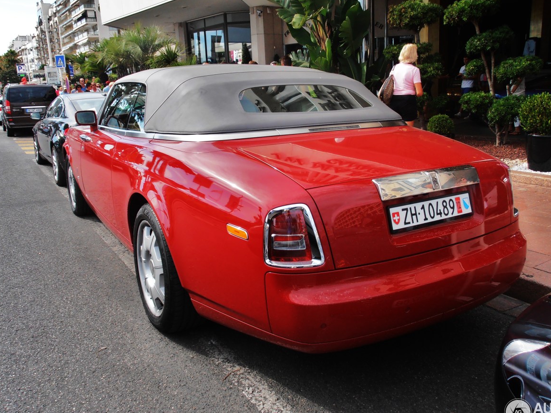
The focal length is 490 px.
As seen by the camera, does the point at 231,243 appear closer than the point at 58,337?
Yes

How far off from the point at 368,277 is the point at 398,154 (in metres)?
0.79

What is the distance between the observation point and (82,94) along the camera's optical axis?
8.45 metres

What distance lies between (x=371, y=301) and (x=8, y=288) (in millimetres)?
3116

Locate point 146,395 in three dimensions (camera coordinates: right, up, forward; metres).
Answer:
(-0.66, -0.96, 2.49)

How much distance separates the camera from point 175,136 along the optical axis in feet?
10.1

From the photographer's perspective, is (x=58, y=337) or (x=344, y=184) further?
(x=58, y=337)

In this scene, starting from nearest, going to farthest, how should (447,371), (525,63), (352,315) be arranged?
(352,315)
(447,371)
(525,63)

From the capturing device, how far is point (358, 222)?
2171mm

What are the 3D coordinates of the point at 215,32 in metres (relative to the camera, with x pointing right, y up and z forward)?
(-3.31, 9.65, 27.00)

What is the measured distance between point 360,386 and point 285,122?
5.31ft

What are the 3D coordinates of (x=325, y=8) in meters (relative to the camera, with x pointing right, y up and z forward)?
(0.86, 3.41, 8.43)

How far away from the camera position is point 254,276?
219 cm

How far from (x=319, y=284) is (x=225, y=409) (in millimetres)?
816

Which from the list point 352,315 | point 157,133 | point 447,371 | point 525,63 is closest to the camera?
point 352,315

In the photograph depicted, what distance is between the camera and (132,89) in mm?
3970

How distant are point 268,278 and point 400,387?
3.20ft

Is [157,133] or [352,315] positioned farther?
[157,133]

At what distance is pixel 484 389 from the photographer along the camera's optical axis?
97.8 inches

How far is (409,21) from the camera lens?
945cm

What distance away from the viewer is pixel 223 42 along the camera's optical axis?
86.4 feet

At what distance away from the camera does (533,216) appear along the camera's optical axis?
16.2 ft

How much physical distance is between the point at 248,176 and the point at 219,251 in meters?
0.39
